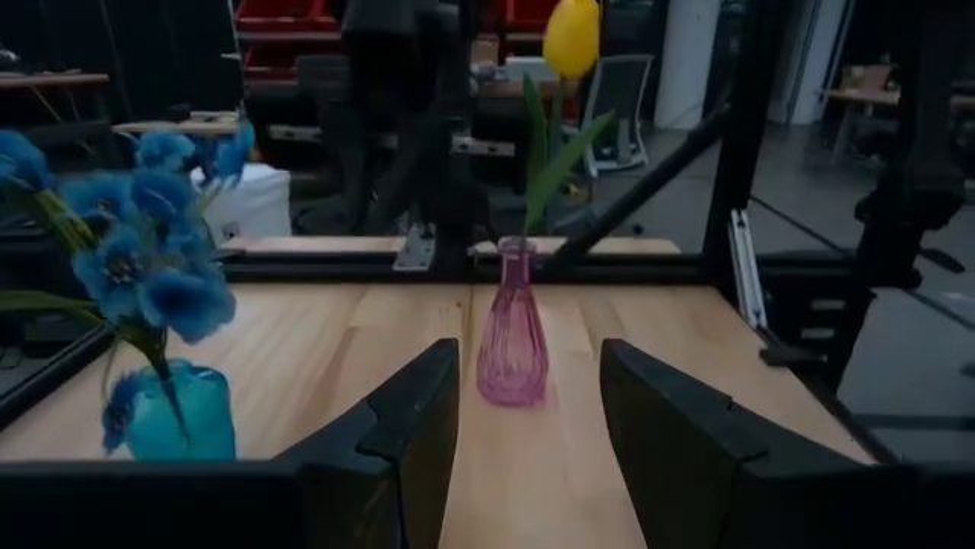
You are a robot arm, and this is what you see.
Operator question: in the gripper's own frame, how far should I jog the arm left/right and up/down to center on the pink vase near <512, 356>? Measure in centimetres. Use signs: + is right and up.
(0.8, -15.4)
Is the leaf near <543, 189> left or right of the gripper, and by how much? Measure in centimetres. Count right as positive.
2.8
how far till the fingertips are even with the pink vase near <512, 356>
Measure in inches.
11.2
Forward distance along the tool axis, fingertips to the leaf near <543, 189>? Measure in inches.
10.9
